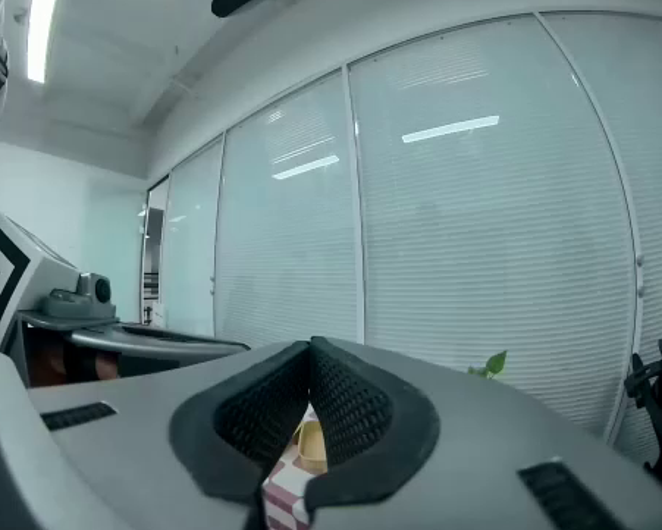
**Question:** What's the camera depth reading for the spot at (x=182, y=110)?
1) 3.15 metres
2) 1.95 metres
**Answer:** 2) 1.95 metres

**Question:** checking depth order, the spot at (x=125, y=289) or the spot at (x=247, y=69) nearer the camera?
1) the spot at (x=125, y=289)
2) the spot at (x=247, y=69)
**Answer:** 2) the spot at (x=247, y=69)

**Question:** Range to the spot at (x=275, y=28)?
1) 1.24 metres
2) 2.58 metres
3) 11.09 metres
4) 5.35 metres
**Answer:** 1) 1.24 metres

**Question:** How far is the spot at (x=264, y=201) to the spot at (x=275, y=28)?
1) 3.32 metres
2) 1.68 metres
**Answer:** 2) 1.68 metres

**Question:** Along the viewing direction, how far away is the spot at (x=264, y=201)?
1) 2.03 metres
2) 0.75 metres
3) 1.23 metres
4) 0.46 metres
**Answer:** 3) 1.23 metres

**Question:** What's the distance to the spot at (x=436, y=59) from the camera position?
1) 1.10 metres
2) 0.74 metres
**Answer:** 2) 0.74 metres

